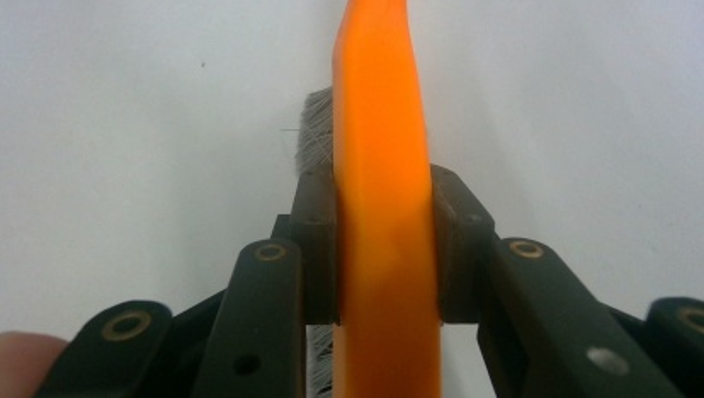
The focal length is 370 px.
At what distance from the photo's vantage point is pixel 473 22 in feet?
0.56

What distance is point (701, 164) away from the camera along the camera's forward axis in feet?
0.49

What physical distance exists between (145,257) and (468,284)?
0.13 metres

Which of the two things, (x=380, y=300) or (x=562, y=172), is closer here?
(x=380, y=300)

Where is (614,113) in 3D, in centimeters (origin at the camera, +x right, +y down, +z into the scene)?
(11.1, -3.6, 15.6)

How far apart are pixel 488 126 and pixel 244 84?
0.364 ft

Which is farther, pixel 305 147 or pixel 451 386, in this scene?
pixel 305 147

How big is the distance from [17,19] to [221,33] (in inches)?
4.29

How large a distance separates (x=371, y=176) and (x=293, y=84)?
102mm

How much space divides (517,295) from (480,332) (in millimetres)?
20

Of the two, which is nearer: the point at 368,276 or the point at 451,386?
the point at 368,276

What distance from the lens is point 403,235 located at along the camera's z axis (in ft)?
0.27

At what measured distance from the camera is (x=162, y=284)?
0.15m

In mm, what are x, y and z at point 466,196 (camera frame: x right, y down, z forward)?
(27, -1, 86)

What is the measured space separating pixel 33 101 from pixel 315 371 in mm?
183

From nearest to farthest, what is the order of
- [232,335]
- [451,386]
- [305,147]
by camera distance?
1. [232,335]
2. [451,386]
3. [305,147]

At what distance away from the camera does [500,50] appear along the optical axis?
0.17m

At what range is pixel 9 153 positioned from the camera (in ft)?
0.55

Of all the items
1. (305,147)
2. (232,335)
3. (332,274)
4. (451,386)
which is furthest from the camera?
(305,147)

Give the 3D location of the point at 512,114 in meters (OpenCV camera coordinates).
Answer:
(0.069, -0.036, 0.158)

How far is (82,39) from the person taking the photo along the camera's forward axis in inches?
7.13

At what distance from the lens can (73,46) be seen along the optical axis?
0.18m

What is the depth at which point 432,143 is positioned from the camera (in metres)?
0.16
